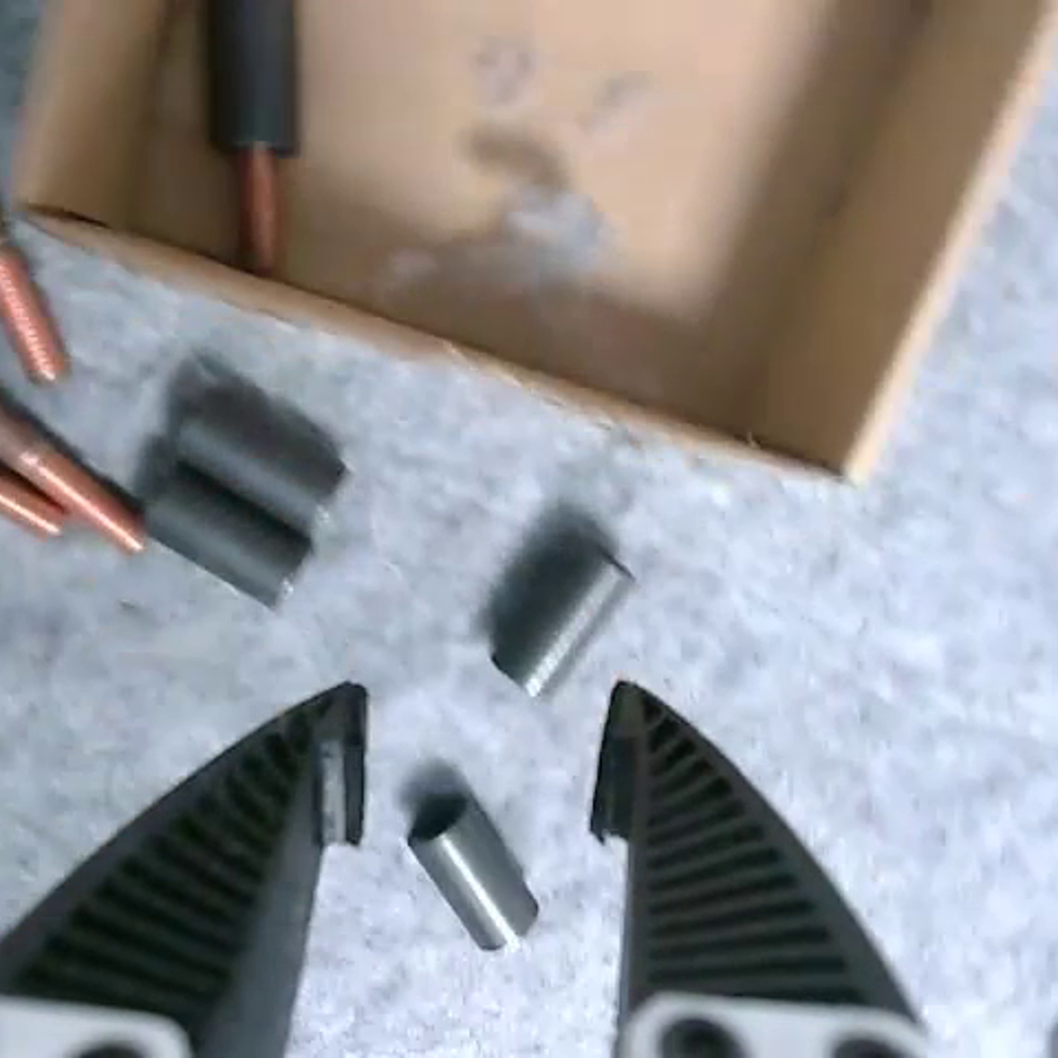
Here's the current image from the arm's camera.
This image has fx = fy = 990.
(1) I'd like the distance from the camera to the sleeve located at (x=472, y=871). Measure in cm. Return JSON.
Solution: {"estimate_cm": 22.7}
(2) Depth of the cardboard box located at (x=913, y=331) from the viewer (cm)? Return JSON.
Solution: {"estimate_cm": 16.7}
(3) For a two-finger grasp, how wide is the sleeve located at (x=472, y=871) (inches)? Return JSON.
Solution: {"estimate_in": 0.7}
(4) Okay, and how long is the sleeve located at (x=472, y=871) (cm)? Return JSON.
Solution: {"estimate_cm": 3.9}
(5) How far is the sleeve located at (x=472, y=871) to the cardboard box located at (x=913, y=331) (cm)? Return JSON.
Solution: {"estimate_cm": 14.5}
